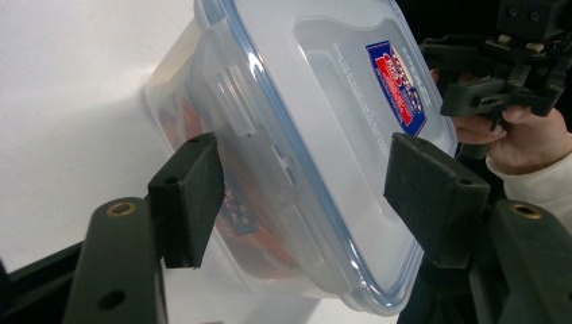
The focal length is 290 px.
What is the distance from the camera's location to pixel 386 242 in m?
0.090

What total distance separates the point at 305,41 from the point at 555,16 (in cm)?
24.7

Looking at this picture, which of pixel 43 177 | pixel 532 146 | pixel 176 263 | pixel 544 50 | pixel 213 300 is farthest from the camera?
pixel 532 146

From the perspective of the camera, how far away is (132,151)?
0.115 metres

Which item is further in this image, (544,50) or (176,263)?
(544,50)

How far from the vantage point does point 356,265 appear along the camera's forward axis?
7.8 centimetres

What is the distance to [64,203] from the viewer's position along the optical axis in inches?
3.69

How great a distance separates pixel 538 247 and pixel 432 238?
22 mm

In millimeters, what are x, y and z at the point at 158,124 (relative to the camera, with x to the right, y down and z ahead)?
(-54, -16, 123)

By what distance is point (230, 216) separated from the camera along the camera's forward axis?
10.6cm

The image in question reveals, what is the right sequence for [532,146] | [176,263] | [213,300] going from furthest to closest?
[532,146] > [213,300] > [176,263]

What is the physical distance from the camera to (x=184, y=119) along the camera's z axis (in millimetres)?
101

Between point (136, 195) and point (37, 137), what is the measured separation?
0.036 meters

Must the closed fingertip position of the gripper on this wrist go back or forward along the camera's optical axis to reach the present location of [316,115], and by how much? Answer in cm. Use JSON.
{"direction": "back", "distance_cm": 2.4}

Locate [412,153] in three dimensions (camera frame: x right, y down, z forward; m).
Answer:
(0.036, -0.003, 0.083)

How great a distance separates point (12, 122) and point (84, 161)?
2.2 centimetres

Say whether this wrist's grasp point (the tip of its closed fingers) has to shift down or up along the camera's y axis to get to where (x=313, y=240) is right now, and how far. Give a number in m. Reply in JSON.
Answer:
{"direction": "down", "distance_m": 0.026}

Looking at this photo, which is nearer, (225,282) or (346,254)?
(346,254)

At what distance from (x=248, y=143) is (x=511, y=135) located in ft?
0.942

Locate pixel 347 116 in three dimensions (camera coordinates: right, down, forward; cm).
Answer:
(2.0, -1.5, 9.5)

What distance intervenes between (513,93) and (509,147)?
0.303 feet

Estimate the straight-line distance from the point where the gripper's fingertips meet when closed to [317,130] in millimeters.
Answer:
26

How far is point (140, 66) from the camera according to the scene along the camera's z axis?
0.129 metres

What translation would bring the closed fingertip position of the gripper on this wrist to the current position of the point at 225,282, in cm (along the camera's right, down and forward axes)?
(-3.1, 5.6, 1.8)

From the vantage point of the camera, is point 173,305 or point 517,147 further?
point 517,147

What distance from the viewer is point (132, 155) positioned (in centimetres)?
11.4

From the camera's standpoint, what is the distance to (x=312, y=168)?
7.5cm
